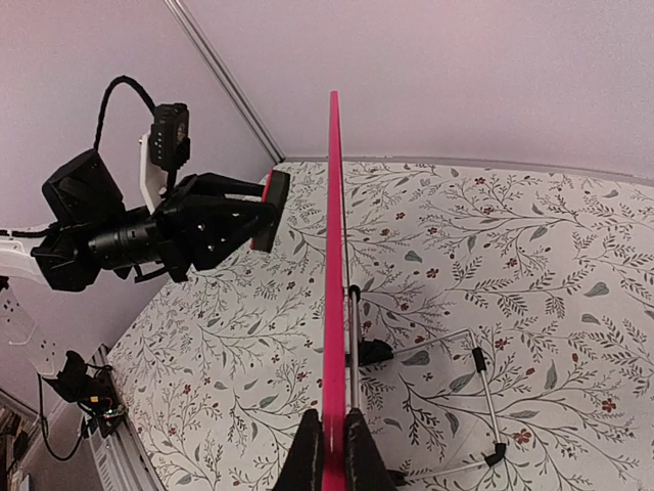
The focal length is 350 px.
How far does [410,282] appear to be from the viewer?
0.456 metres

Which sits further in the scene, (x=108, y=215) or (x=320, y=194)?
(x=320, y=194)

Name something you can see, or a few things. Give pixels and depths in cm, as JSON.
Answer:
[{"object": "board", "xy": [334, 257], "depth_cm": 13.2}]

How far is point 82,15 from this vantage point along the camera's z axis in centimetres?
55.9

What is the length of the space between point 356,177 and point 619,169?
0.501 metres

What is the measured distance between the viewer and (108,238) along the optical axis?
284 millimetres

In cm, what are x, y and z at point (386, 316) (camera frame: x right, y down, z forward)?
(7.4, 9.3, 43.8)

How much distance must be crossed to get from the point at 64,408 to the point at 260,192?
836mm

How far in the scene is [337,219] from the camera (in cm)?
14.8

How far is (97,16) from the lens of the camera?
0.585 metres

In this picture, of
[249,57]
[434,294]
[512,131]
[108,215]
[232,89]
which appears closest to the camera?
[108,215]

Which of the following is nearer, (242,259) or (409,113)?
(409,113)

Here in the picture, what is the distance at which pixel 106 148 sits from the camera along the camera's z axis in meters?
0.696

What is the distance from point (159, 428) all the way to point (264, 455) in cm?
22.7

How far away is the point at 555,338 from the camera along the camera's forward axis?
0.997ft

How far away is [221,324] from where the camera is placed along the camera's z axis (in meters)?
0.583

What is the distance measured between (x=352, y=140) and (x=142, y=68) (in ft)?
1.836

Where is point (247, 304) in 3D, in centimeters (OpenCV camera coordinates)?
(-14.1, 10.5, 59.0)
